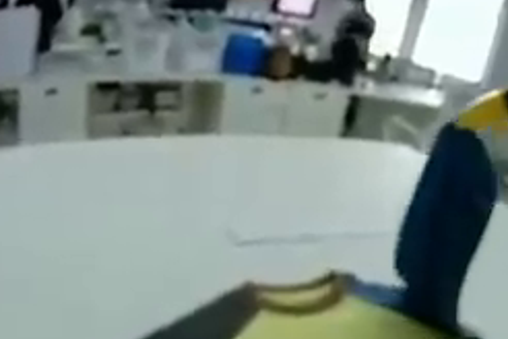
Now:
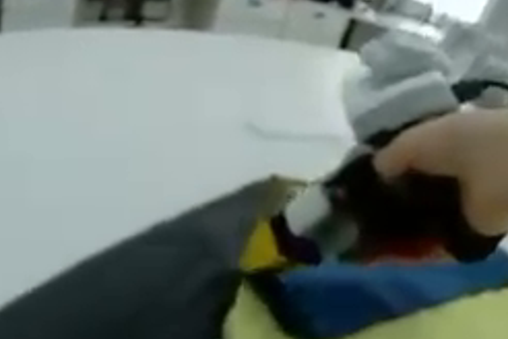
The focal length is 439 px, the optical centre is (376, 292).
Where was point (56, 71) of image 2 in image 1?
[67, 188]
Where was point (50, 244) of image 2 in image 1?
out of view
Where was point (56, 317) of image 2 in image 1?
out of view
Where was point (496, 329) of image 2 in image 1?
out of view
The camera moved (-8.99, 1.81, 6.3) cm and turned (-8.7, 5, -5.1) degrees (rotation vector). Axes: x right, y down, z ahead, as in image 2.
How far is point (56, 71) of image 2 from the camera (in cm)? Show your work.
Match in image 1: (67, 188)
Lens distortion: too large to triangulate
Depth ≈ 49.7 cm
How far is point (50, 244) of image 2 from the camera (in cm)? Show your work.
Match in image 1: out of view, so can't triangulate
Depth ≈ 27.2 cm
